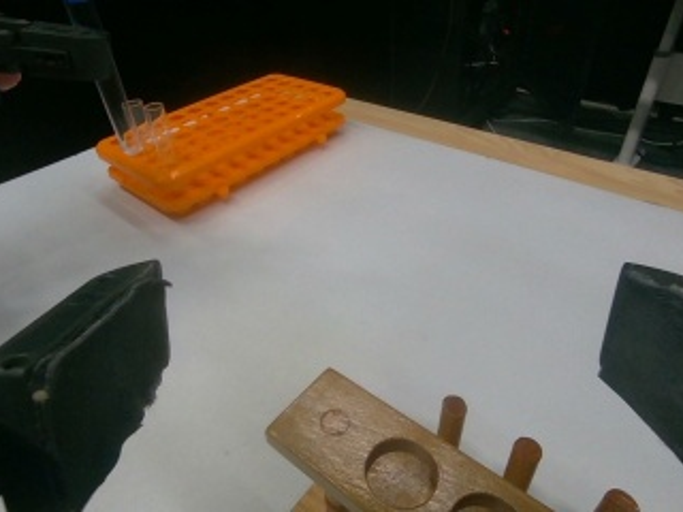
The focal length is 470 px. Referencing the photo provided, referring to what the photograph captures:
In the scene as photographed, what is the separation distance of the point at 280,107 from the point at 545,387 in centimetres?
36.8

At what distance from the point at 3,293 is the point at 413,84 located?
4.854 feet

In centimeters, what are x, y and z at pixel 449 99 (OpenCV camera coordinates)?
(37.8, -55.1, 162.9)

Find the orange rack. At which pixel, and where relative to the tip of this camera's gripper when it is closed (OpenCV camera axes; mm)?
[227, 137], offset (-117, -120, 329)

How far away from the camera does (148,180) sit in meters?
0.397

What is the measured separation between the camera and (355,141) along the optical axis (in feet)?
1.701

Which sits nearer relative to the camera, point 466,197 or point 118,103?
point 118,103

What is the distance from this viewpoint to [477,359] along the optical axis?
0.282 metres

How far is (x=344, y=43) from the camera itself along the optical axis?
5.324ft

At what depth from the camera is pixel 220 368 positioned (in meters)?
0.288

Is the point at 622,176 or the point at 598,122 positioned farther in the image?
the point at 598,122

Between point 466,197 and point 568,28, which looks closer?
point 466,197

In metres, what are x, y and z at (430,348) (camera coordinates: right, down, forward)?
(0.055, 0.058, 0.291)

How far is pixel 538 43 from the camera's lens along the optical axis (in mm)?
1808

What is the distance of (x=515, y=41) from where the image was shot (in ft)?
6.391

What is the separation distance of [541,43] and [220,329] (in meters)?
1.920

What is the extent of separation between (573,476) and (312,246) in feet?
0.770

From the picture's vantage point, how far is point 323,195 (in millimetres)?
437
